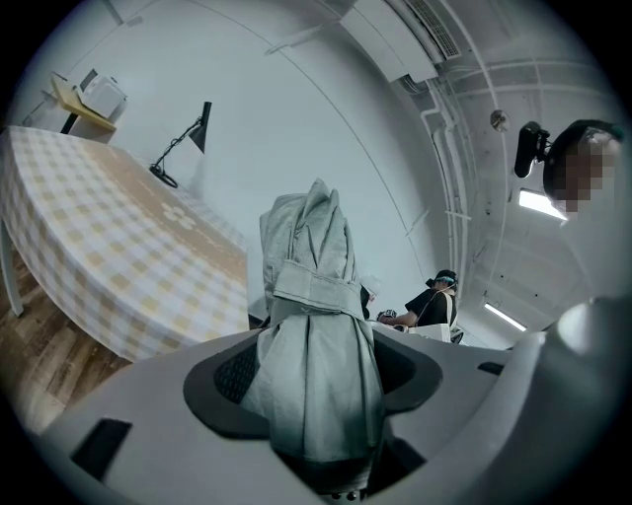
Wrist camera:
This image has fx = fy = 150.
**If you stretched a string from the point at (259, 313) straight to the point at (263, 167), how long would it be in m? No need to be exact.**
1.38 m.

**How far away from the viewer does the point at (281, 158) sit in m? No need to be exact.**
1.07 m.

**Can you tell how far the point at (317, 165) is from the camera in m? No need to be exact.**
1.19 m.

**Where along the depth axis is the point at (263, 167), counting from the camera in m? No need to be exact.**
1.04 m.

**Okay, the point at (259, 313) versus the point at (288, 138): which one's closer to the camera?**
The point at (288, 138).

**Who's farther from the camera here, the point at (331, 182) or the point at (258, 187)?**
The point at (331, 182).

